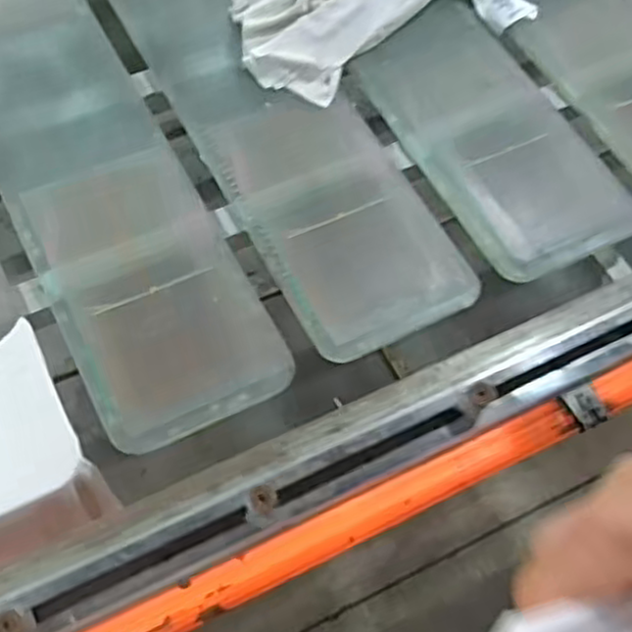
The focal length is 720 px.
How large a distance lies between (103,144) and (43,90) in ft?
0.354

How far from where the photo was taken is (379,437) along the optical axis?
26.67 inches

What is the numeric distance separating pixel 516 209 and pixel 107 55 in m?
0.529

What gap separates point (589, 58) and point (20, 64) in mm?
731

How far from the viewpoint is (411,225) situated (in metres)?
0.837

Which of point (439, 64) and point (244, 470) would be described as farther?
point (439, 64)

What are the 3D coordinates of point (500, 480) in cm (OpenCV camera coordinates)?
(37.8, 34.5, 155.9)

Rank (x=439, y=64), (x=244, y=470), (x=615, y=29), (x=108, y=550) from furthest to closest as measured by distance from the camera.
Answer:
(x=615, y=29), (x=439, y=64), (x=244, y=470), (x=108, y=550)

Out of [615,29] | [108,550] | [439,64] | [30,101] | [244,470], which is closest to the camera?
[108,550]

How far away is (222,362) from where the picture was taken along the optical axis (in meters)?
0.737

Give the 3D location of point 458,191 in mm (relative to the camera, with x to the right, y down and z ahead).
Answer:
(161, -143, 872)

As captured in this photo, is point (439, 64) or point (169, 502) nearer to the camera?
point (169, 502)

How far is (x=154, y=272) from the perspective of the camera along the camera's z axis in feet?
2.501

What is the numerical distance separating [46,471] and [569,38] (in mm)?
866

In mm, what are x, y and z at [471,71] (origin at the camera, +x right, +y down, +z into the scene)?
(193, -309, 961)

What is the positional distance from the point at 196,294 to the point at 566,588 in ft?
1.956

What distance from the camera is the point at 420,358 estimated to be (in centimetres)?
154.3

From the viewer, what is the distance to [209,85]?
878mm

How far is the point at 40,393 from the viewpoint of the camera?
68.0 centimetres

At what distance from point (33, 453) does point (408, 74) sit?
2.075 feet

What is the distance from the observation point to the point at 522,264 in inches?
33.34

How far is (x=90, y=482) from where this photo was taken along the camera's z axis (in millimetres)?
674

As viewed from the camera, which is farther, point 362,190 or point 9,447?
point 362,190
